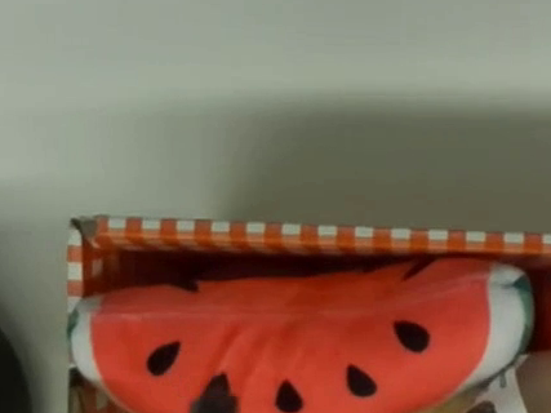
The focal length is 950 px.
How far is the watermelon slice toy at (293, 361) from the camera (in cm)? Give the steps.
True size ≈ 12.8 cm
Edge pixels: (87, 380), (527, 340)
Apparent size = √((527 − 87)² + (380 − 340)²) = 442 px
Distance from the camera = focal length × true size ÷ apparent size = 950 × 12.8 ÷ 442 = 27.5 cm
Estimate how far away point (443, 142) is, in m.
0.36
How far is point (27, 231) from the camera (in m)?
0.39
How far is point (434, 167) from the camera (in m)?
0.36
